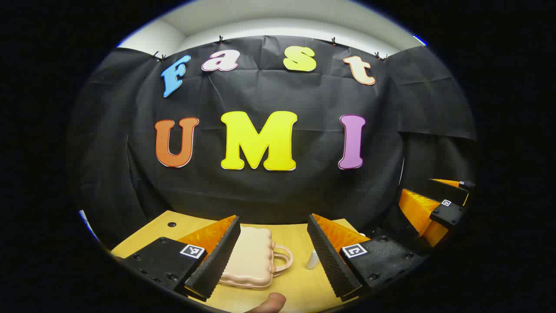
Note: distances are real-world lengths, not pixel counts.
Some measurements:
Give an estimate of the distance between pixel column 246, row 140 and pixel column 286, row 132.

17.8 cm.

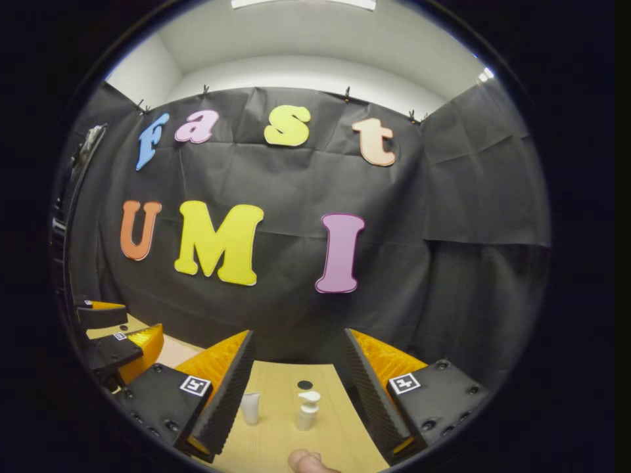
Give an estimate of the distance between pixel column 236, row 281 and pixel column 264, row 149.

58.6 cm.

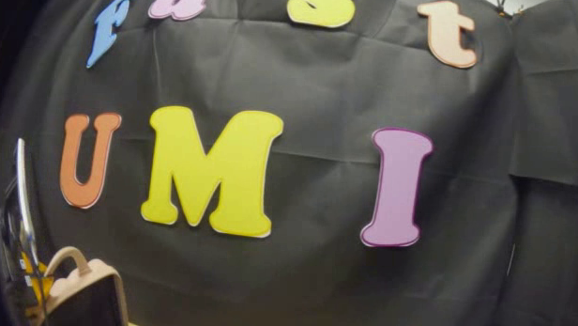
Give an estimate of the distance between pixel column 414, row 15 and pixel column 105, row 136.

92.3 cm.

